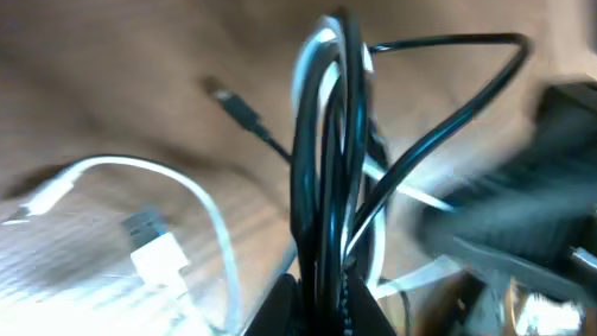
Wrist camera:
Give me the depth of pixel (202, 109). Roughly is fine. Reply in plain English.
Looking through the camera, pixel (202, 109) is about 22 centimetres away.
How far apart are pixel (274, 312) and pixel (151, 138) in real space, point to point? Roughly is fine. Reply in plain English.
From pixel (274, 312) to pixel (151, 138) it is 16 centimetres.
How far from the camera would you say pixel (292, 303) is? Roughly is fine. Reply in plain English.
The depth of pixel (292, 303) is 8 centimetres.
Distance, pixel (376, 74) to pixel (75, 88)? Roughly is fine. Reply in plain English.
The distance of pixel (376, 74) from pixel (75, 88) is about 23 centimetres.
